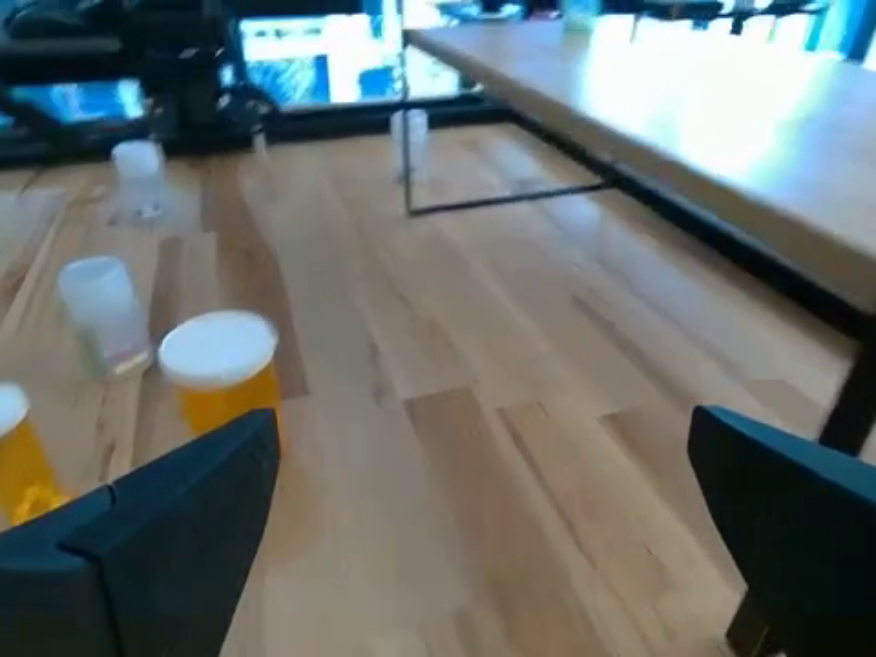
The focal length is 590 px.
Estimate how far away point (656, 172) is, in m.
0.197
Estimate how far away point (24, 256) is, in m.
0.449
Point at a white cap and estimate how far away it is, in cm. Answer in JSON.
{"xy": [216, 349], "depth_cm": 23.9}
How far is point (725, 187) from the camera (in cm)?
17.1
